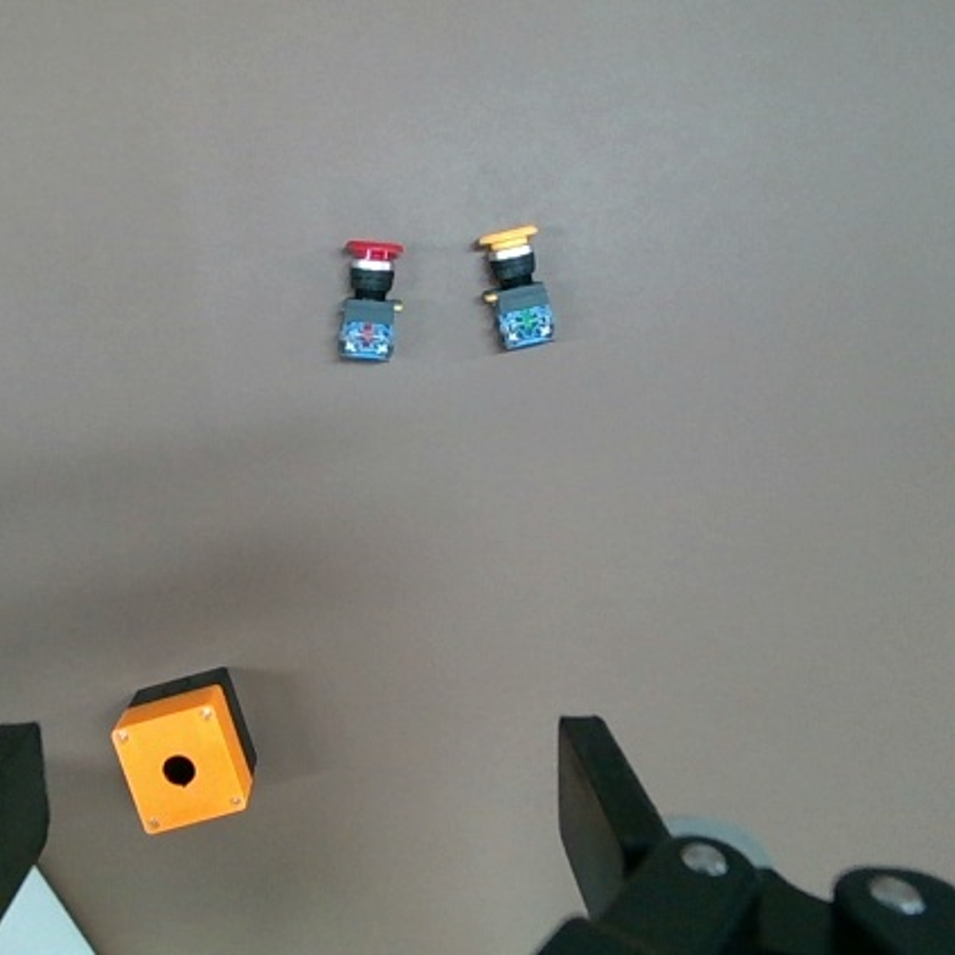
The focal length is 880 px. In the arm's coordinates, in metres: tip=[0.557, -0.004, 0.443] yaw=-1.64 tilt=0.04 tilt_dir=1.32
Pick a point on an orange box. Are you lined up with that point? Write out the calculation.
Orange box: pixel (181, 739)
Going straight down, the gripper lands at: (362, 433)
Offset right in the image ≈ -0.122 m
Offset up in the image ≈ -0.194 m
Image right, in the arm's axes = (cos(yaw), sin(yaw)) = (cos(-1.64), sin(-1.64)) = (-0.069, -0.998)
Image up, in the arm's axes = (-sin(yaw), cos(yaw)) = (0.998, -0.069)
Move = offset right × image right + offset up × image up = -0.122 × (-0.069, -0.998) + (-0.194) × (0.998, -0.069) = (-0.185, 0.135) m
New position = tip + move = (0.557, -0.004) + (-0.185, 0.135) = (0.372, 0.131) m
Length of the move = √((-0.185)² + 0.135²) = 0.229 m
Lined up (within 0.02 m)? 0.229 ≥ 0.02, so no
